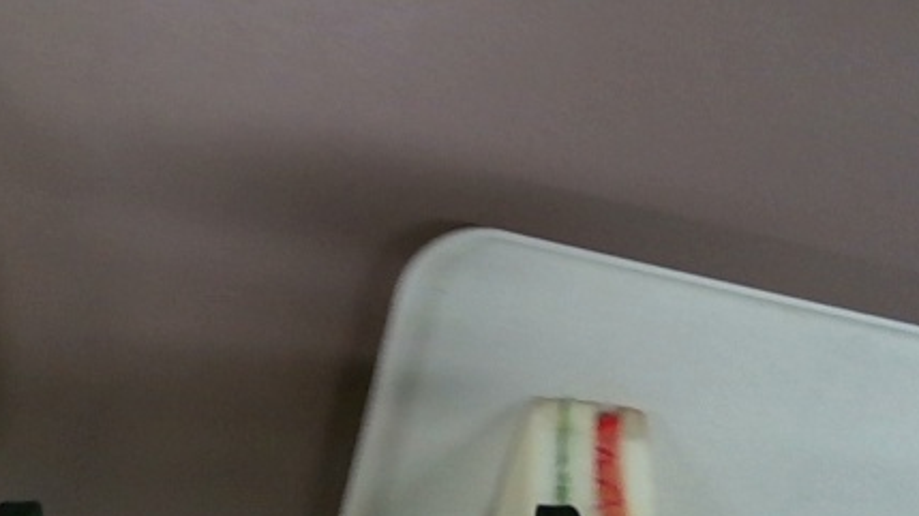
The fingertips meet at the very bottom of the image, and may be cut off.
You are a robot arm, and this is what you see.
In which direction and by how much should the end effector translate sideways to align with the tray @ (823, 431)?
A) left: 21.4 cm B) right: 21.4 cm
B
